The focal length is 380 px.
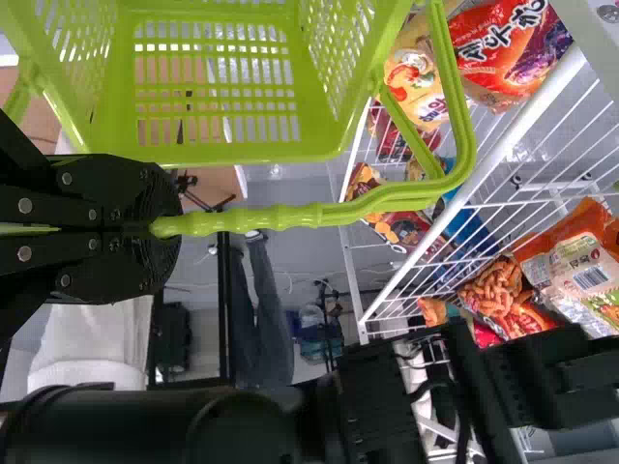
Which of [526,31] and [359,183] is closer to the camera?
[526,31]

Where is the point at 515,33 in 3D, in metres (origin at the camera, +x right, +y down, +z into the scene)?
(0.211, -0.199, 0.382)

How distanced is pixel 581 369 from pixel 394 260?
2.894 metres

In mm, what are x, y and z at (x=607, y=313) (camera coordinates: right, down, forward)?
(308, 88, 388)

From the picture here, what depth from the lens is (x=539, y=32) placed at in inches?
14.98

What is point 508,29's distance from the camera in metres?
0.380

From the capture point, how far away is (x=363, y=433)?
0.769 feet

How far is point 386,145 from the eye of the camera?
76.7 centimetres

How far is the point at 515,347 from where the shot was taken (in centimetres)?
24.0

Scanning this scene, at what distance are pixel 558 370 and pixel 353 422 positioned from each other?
0.410ft

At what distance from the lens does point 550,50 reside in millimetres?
398

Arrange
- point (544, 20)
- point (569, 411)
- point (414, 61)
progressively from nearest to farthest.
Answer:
point (569, 411) < point (544, 20) < point (414, 61)

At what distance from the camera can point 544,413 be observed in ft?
0.731

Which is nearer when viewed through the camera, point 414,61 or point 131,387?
point 414,61

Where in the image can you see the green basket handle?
(320, 215)

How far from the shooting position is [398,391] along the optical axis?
24.2 cm

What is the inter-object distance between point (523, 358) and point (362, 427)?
109 mm

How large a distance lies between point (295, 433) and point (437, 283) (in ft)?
1.543
